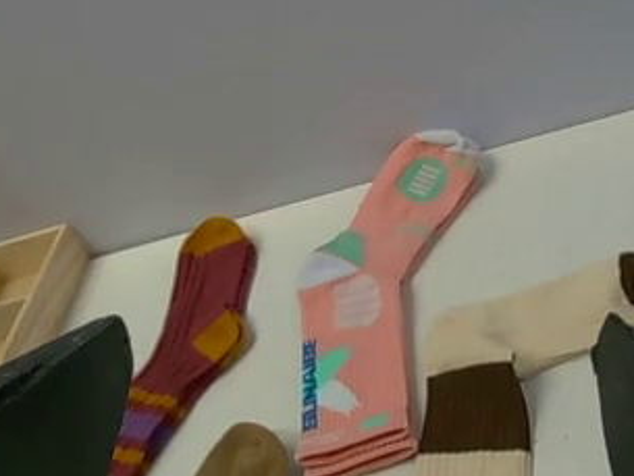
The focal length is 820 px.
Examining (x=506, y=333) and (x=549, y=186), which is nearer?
(x=506, y=333)

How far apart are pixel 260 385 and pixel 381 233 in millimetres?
172

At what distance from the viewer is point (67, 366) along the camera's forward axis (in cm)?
12.6

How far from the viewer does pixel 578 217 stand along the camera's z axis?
0.67 m

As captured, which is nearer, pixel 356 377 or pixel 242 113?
pixel 356 377

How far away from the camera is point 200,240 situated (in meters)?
0.82

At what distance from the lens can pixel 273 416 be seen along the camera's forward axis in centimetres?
63.4

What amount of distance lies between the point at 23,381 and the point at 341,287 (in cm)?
57.8

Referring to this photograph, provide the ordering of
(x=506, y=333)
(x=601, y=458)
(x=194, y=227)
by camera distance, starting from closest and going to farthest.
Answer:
(x=601, y=458) → (x=506, y=333) → (x=194, y=227)

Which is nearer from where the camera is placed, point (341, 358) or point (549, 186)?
point (341, 358)

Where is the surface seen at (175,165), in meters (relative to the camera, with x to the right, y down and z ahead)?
(-0.141, -0.073, 0.840)

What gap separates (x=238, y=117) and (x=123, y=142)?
0.396 ft

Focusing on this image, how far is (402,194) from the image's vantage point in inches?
29.88

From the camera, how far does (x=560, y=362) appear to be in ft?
1.84

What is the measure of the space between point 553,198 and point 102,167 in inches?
17.68

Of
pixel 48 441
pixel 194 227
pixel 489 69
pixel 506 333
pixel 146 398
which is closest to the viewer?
pixel 48 441

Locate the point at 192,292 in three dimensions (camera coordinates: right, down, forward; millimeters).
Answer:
(-115, 50, 776)

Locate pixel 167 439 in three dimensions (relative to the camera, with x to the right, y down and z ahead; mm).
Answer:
(-117, 160, 659)

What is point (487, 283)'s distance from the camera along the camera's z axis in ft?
2.13

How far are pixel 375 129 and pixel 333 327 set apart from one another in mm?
224

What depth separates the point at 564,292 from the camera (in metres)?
0.59

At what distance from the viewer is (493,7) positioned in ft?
2.30

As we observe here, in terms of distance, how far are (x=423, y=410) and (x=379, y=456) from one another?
0.171ft
